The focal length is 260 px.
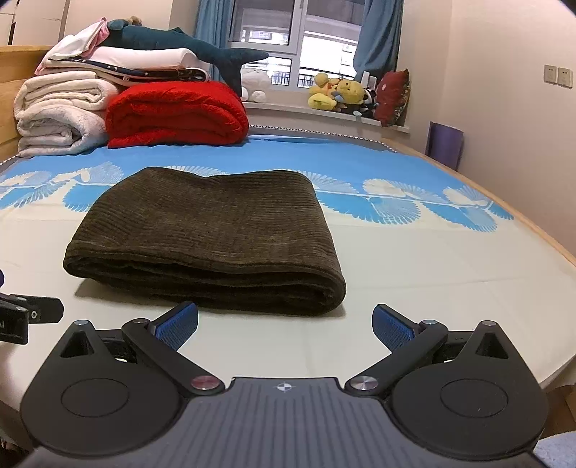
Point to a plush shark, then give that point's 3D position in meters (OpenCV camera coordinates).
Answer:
[188,44], at (-0.424, -0.874, 0.914)

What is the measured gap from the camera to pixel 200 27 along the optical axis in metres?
1.510

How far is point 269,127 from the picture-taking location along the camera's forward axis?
1.411 metres

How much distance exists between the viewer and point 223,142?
0.982 metres

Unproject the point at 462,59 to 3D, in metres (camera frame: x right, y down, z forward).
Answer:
(1.106, -1.114, 1.100)

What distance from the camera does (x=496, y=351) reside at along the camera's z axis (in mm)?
64

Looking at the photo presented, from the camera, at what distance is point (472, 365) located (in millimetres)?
54

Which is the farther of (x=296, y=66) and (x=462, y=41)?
(x=296, y=66)

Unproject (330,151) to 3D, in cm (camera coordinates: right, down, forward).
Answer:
(19.7, -37.3, 107.5)

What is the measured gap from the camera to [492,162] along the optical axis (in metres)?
1.034

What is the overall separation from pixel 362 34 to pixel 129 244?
2.366m

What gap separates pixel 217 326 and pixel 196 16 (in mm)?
2287

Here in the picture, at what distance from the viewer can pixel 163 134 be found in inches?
36.17

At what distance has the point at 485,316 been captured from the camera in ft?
0.947

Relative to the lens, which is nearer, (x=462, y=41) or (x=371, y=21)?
(x=462, y=41)

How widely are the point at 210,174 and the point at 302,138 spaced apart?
66.0 centimetres

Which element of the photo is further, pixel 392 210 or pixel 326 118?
pixel 326 118

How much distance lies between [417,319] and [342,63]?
242.6 centimetres
